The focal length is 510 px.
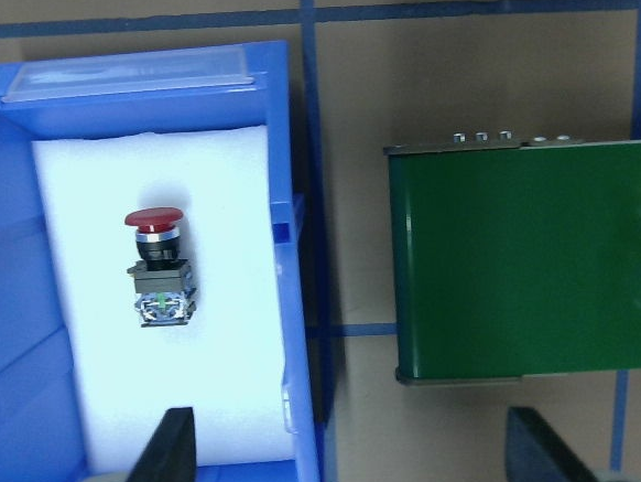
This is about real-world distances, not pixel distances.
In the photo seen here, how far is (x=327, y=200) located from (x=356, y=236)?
0.117 ft

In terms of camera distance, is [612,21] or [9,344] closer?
[9,344]

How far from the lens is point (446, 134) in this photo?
37.7 cm

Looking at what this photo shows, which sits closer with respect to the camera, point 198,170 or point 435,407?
point 198,170

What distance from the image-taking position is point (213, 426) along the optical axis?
1.296 feet

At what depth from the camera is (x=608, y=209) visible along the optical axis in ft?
1.055

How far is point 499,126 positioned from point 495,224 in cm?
9.4

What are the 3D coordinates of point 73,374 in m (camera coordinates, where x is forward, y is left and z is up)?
(0.391, 0.189, -0.102)

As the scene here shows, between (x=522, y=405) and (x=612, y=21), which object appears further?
(x=522, y=405)

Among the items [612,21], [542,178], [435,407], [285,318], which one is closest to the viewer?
[285,318]

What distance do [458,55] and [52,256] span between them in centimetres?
33.0

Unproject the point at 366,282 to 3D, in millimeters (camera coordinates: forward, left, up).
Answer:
(399, -36, -33)

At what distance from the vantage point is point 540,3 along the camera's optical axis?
0.359m

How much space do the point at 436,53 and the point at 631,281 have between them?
7.96 inches

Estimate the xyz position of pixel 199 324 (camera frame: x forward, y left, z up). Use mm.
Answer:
(382, 90, -62)

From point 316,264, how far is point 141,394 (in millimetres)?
167

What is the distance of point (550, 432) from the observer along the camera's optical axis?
0.424ft

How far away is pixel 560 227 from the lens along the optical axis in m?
0.324

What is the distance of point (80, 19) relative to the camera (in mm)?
364

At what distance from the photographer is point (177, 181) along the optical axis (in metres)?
0.362

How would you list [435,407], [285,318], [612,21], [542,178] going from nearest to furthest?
[285,318] → [542,178] → [612,21] → [435,407]

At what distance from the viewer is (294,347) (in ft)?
0.873

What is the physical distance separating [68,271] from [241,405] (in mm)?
163
